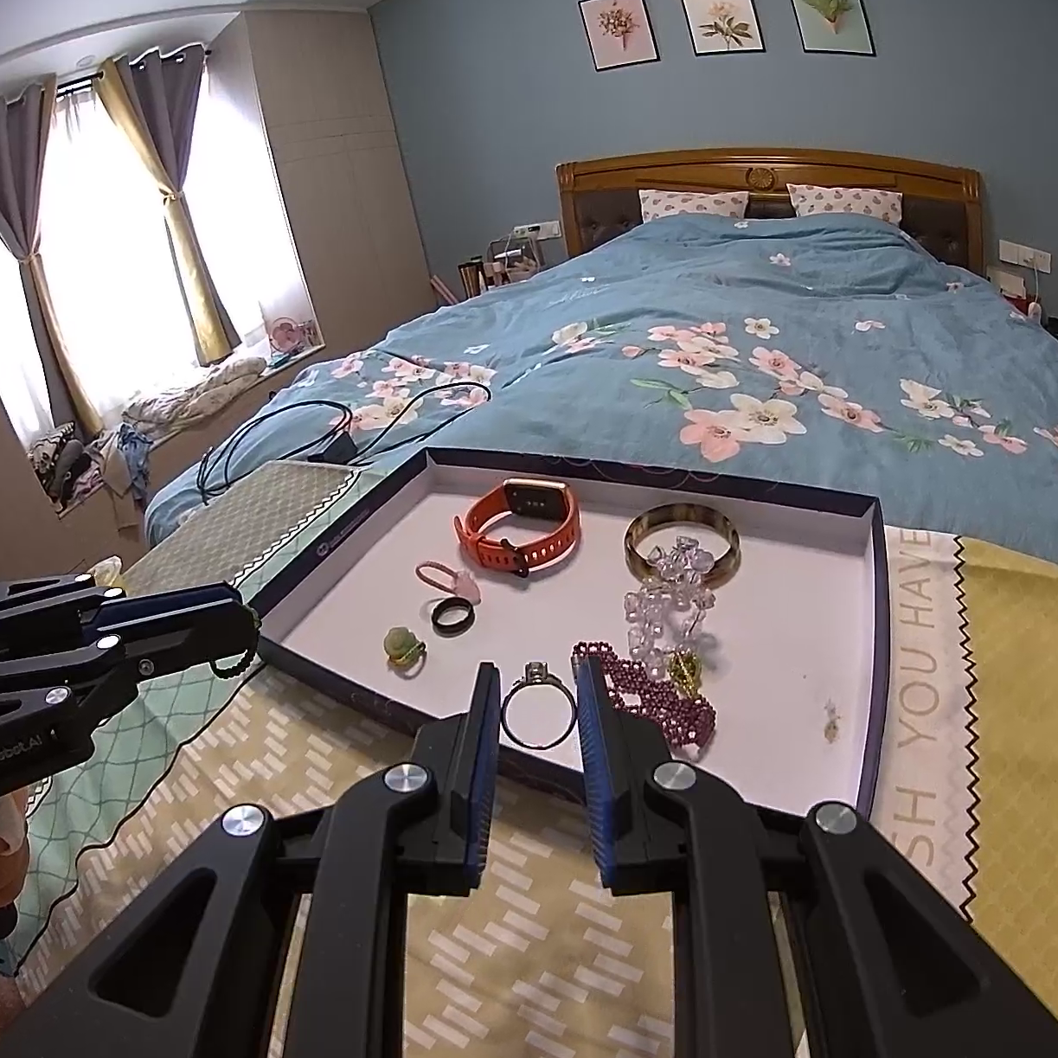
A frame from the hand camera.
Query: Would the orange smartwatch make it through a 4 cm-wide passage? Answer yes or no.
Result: No.
